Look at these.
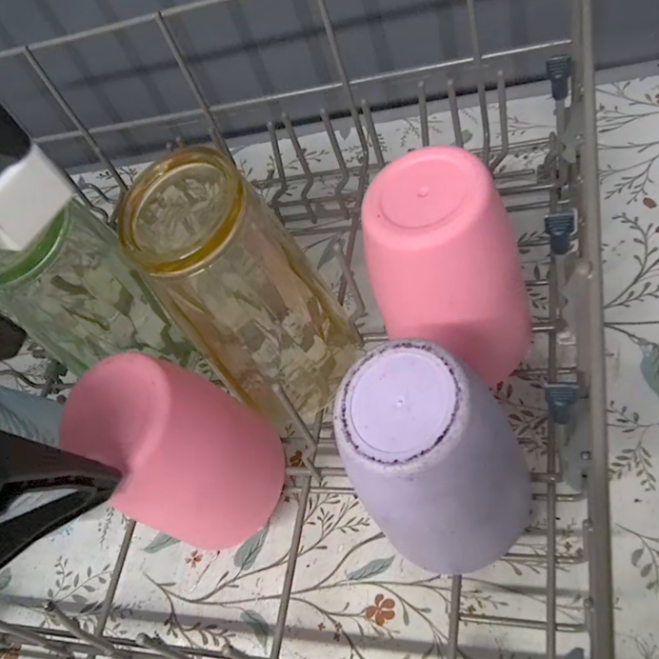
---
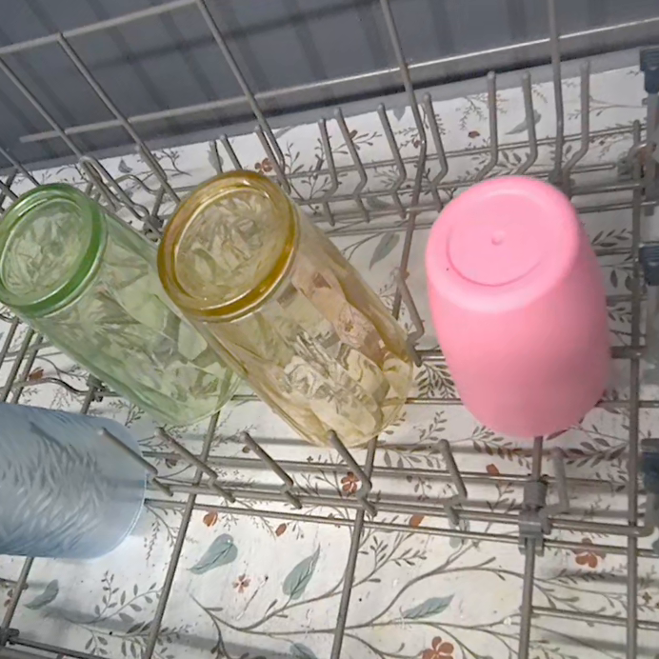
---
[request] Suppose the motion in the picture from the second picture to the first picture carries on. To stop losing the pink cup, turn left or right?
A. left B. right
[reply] A.
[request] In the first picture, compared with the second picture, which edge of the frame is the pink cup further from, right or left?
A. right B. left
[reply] A.
